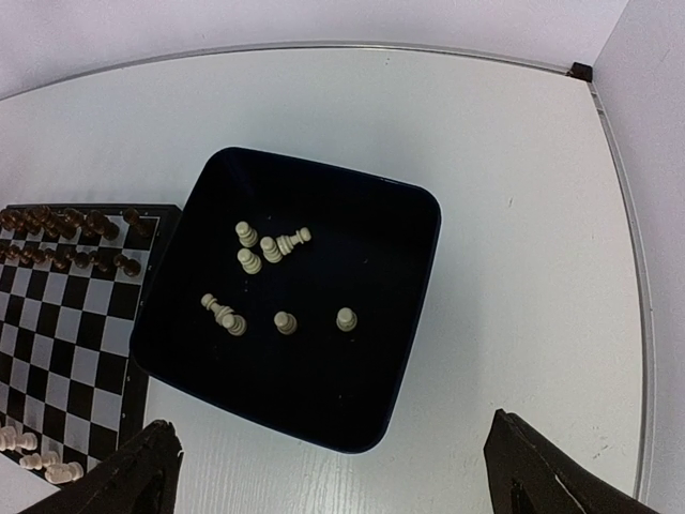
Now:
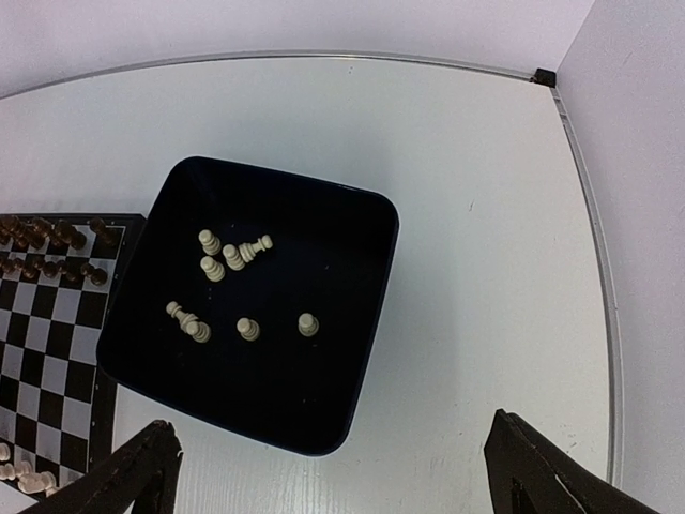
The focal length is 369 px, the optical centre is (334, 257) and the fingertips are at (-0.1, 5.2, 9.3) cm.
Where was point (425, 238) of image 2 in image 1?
[464, 233]
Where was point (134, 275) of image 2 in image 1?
[169, 267]
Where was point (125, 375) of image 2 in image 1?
[159, 368]
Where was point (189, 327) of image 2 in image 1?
[225, 320]
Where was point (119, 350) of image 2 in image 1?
[153, 343]
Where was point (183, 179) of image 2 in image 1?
[220, 170]
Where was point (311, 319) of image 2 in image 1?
[350, 314]
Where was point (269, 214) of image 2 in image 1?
[307, 206]
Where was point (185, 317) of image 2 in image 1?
[221, 310]
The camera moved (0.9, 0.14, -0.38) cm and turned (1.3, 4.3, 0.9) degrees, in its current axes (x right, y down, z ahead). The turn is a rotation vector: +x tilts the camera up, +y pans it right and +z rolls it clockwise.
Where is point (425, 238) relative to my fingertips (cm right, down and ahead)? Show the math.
Same point in image 1: (464, 233)
Lens distortion: small
With the camera's turn undone = (464, 233) rotated by (-1.3, -4.3, -0.9) degrees = (433, 240)
Parallax in x = 433 - 425 = 8 px, too small to triangulate
Estimated depth ≈ 31.0 cm
Right of the camera ≈ 7.8 cm
Down from the camera ≈ -1.7 cm
From the fingertips = (right, down, depth) - fingertips = (7.8, -1.7, 31.0) - (-0.1, 5.2, 9.3) = (7.9, -6.9, 21.7) cm
Is that point where the fingertips would close? no
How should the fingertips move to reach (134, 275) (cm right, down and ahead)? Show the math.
Same point in image 1: (169, 267)
Lens distortion: too large to triangulate
Estimated depth ≈ 24.6 cm
Right of the camera ≈ -14.9 cm
Down from the camera ≈ 1.3 cm
From the fingertips = (right, down, depth) - fingertips = (-14.9, 1.3, 24.6) - (-0.1, 5.2, 9.3) = (-14.8, -3.9, 15.3) cm
Is that point where the fingertips would close? no
